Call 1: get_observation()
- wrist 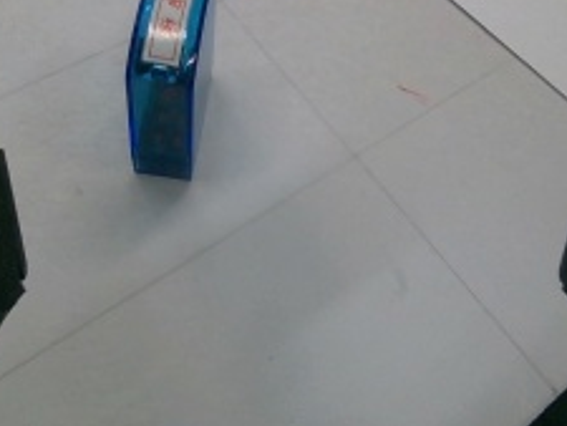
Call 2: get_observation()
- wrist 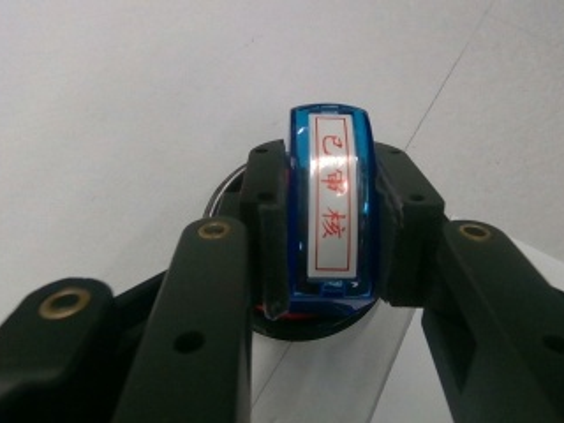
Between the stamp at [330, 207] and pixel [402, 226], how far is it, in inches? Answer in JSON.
{"estimate_in": 0.8}

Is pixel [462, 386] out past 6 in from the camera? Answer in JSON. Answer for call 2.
{"estimate": false}

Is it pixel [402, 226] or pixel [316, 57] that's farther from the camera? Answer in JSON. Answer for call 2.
{"estimate": "pixel [316, 57]"}

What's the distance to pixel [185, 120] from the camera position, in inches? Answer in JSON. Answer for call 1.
{"estimate_in": 6.4}

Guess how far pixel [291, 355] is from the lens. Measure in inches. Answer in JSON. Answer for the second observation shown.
{"estimate_in": 5.2}

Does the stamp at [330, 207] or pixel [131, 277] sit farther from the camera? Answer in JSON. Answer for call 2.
{"estimate": "pixel [131, 277]"}

